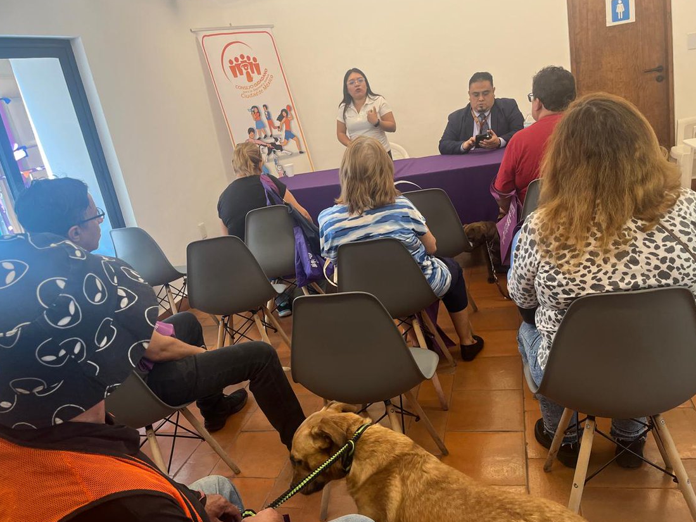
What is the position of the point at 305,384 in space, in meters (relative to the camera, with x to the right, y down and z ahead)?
(-0.15, 0.42, 1.88)

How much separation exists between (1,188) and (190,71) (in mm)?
2425

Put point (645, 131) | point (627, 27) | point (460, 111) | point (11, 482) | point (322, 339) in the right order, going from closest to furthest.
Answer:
point (11, 482), point (645, 131), point (322, 339), point (460, 111), point (627, 27)

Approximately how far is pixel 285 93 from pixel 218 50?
80cm

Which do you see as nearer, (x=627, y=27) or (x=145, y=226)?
(x=145, y=226)

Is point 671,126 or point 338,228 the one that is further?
point 671,126

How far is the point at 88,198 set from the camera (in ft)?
6.27

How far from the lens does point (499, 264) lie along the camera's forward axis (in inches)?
152

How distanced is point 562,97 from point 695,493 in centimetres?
179

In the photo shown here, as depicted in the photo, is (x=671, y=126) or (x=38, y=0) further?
(x=671, y=126)

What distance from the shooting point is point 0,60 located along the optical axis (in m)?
3.55

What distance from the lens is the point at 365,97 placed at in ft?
15.3

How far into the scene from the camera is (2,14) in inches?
132

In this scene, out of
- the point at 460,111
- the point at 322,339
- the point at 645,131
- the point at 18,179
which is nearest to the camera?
the point at 645,131

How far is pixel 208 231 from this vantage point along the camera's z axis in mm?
5254

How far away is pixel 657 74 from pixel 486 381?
13.7 feet

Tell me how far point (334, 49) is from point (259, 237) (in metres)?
3.31

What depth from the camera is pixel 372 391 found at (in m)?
1.80

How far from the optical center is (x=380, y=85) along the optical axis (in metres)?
5.89

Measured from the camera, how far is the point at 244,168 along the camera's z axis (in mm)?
3480

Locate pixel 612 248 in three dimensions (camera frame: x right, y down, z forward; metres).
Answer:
(0.67, -0.03, 1.40)

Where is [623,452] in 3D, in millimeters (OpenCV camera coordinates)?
(922, 642, 1846)

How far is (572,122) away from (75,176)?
3.66m
